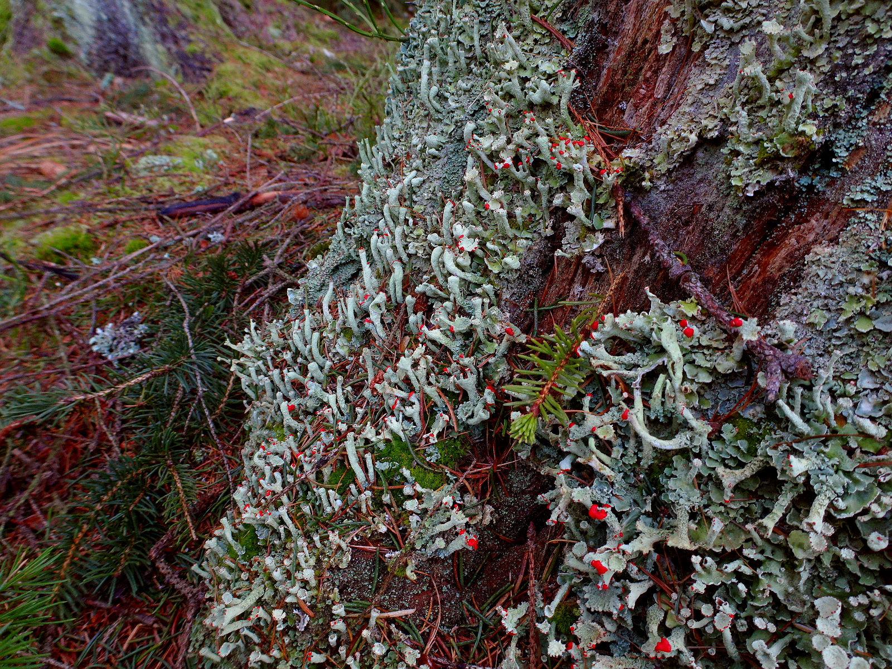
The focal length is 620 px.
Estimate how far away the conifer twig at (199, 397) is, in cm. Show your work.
Endpoints: (170, 282), (232, 495)
Real size ≈ 13.4 cm
Size in the image = √((232 - 170)² + (495 - 282)²) = 222 px
Depth = focal length × real size / size in the image = 620 × 13.4 / 222 = 37.4 cm
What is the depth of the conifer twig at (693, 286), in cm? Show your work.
Endpoints: (631, 195), (781, 381)
Real size ≈ 10.3 cm
Size in the image = √((781 - 631)² + (381 - 195)²) = 239 px
Depth = focal length × real size / size in the image = 620 × 10.3 / 239 = 26.7 cm
